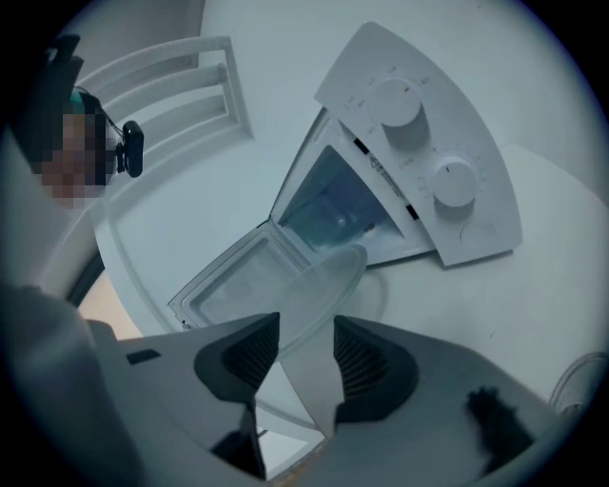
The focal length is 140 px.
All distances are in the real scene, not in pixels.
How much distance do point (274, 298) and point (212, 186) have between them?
0.61 m

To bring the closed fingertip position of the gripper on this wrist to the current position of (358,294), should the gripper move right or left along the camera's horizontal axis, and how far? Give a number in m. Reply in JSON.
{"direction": "right", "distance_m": 0.103}

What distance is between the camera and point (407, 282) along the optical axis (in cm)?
18.4

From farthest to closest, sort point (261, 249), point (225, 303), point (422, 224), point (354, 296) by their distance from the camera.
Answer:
point (261, 249) → point (225, 303) → point (354, 296) → point (422, 224)

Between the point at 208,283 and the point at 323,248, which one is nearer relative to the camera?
the point at 208,283

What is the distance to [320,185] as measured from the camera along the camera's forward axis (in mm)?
455

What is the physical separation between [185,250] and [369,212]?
2.385 feet

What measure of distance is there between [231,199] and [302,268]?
48.9 centimetres

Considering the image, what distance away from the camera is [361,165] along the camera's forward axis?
0.16m

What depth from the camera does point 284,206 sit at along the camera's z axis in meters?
0.33

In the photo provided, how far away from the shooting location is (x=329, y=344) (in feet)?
0.67

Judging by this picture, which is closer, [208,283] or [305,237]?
[208,283]

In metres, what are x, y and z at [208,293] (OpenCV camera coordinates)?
(-0.233, 0.117, 0.293)

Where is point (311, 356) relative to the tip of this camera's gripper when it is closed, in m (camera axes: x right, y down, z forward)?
(0.015, 0.136, 0.100)

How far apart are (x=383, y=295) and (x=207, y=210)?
706mm

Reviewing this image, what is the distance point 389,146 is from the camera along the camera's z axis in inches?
3.98

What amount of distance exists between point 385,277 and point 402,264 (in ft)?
0.12

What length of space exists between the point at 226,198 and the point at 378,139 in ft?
2.23

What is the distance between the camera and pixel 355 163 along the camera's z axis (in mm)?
162

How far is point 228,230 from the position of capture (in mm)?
574

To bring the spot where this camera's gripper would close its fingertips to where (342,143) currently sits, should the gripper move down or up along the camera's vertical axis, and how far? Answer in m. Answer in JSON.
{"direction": "up", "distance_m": 0.178}

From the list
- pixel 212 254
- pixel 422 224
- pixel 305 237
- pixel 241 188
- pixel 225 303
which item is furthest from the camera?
pixel 241 188

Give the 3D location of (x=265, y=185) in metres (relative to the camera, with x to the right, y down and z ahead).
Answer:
(-0.217, -0.301, 0.694)

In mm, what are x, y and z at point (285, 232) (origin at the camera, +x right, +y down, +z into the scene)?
(-61, -34, 408)

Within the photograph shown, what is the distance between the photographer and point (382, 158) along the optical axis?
0.11 metres

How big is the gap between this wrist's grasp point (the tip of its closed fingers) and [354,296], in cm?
18.7

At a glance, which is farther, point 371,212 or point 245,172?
point 245,172
